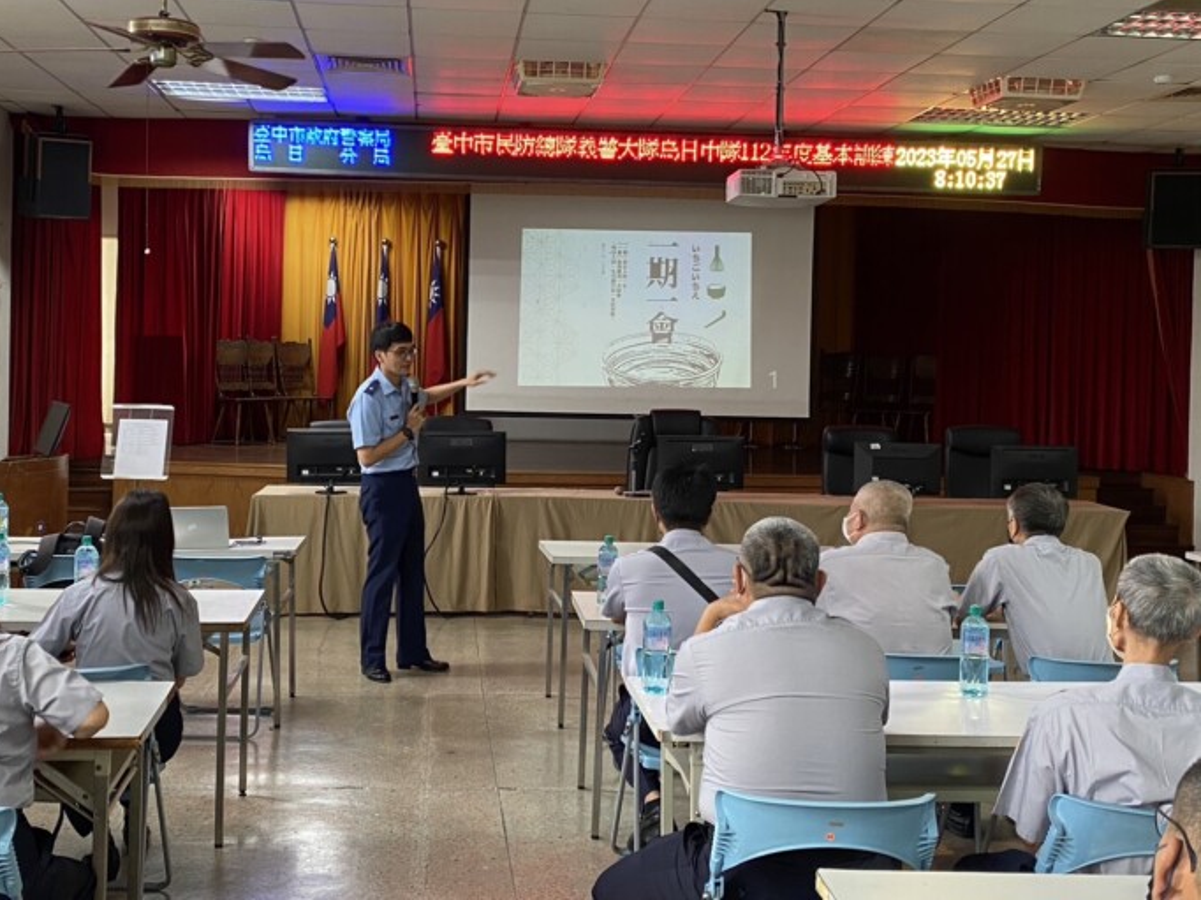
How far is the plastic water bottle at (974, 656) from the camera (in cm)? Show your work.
Edge pixels: (975, 604), (974, 697)
Actual size ≈ 24.4 cm
Size in pixels = √((975 - 974)² + (697 - 604)²) = 93 px
Focal length ≈ 1370 px
Distance = focal length × actual size / size in pixels = 1370 × 24.4 / 93 = 359.4 cm
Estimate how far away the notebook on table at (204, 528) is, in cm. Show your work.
Edge pixels: (173, 528), (229, 528)
Actual size ≈ 23.9 cm
Size in pixels = 229 - 173 = 56 px
Distance = focal length × actual size / size in pixels = 1370 × 23.9 / 56 = 584.7 cm
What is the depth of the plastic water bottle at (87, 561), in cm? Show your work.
Edge pixels: (86, 534), (84, 580)
Actual size ≈ 16.4 cm
Size in pixels = √((86 - 84)² + (580 - 534)²) = 46 px
Distance = focal length × actual size / size in pixels = 1370 × 16.4 / 46 = 488.4 cm
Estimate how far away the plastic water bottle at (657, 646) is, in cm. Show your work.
Edge pixels: (661, 599), (652, 693)
Actual size ≈ 24.8 cm
Size in pixels = √((661 - 652)² + (693 - 599)²) = 94 px
Distance = focal length × actual size / size in pixels = 1370 × 24.8 / 94 = 361.4 cm
